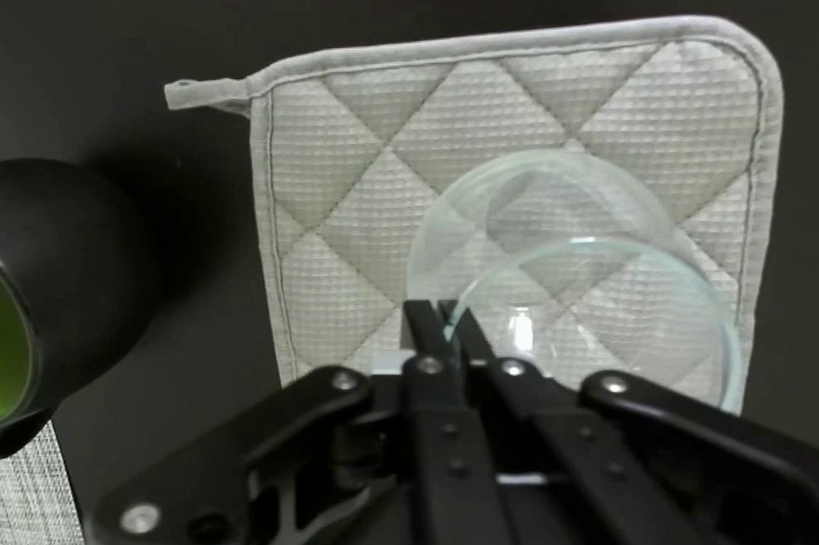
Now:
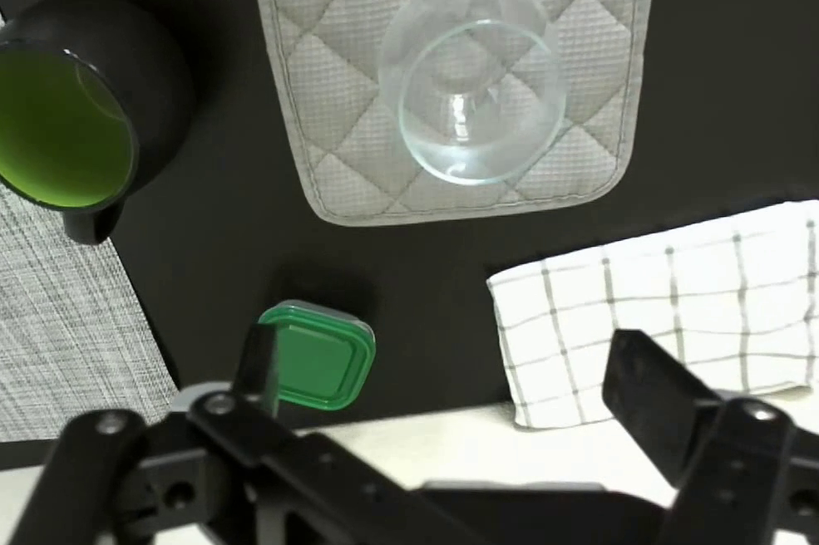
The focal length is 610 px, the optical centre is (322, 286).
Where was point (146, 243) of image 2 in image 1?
[95, 443]
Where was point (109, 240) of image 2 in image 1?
[48, 434]
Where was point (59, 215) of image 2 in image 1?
hidden
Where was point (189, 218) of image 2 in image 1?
[148, 423]
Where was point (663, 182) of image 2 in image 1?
hidden
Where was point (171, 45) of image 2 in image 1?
[138, 228]
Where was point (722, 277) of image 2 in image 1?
out of view
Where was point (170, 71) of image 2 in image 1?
[123, 260]
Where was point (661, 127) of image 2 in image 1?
[780, 412]
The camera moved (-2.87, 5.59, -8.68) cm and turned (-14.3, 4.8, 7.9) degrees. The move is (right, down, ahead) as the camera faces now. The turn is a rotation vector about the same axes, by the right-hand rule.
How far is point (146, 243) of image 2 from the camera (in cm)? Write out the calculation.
In image 1: (95, 443)
Lens distortion: small
Without the rotation = (95, 443) rotated by (14.3, -4.8, -7.9) degrees = (58, 323)
Parallax in x = 58 - 146 = -88 px
Pixels from centre = 58 - 322 = -264 px
Depth = (focal length * move right - pixels from centre * move ahead) / parallax = (610 * (-2.87) - (-264) * (-8.68)) / (-88) = (-1750.7 - 2291.52) / (-88) = -4042.22 / (-88) = 45.9 cm
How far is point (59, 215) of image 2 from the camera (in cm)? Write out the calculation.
In image 1: hidden, so can't triangulate
Depth by eye ≈ 45.3 cm
